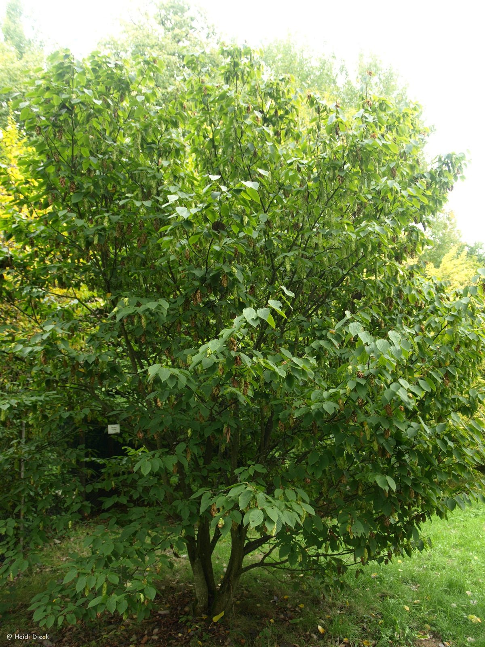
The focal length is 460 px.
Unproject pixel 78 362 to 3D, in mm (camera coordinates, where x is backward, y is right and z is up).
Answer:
(-3176, -1142, -268)

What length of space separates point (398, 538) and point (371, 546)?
268 mm

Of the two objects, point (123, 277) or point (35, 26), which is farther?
point (35, 26)

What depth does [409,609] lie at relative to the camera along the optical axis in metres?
4.02

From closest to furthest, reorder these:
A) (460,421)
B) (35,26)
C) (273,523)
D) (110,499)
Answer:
1. (273,523)
2. (460,421)
3. (110,499)
4. (35,26)

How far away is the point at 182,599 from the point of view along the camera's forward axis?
4.09m

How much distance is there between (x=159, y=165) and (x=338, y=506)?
8.64 ft

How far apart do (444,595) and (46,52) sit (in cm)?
2459

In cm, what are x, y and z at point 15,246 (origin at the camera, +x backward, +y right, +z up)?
(-403, -200, 68)

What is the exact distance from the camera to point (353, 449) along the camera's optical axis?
2645 mm

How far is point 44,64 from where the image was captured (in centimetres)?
1784

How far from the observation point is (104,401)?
146 inches

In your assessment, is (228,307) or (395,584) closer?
(228,307)

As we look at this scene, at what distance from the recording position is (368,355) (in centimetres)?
226

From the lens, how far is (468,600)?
13.6ft

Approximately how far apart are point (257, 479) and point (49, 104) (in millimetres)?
2698

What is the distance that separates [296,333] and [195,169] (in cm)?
175

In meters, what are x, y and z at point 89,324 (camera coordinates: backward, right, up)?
(-3.64, -1.22, 0.00)

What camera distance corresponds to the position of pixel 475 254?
23.4m

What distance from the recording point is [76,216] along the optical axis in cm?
307

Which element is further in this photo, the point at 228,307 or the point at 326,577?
the point at 326,577

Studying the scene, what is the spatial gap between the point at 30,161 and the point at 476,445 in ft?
11.5

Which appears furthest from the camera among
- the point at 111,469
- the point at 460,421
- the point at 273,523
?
the point at 111,469
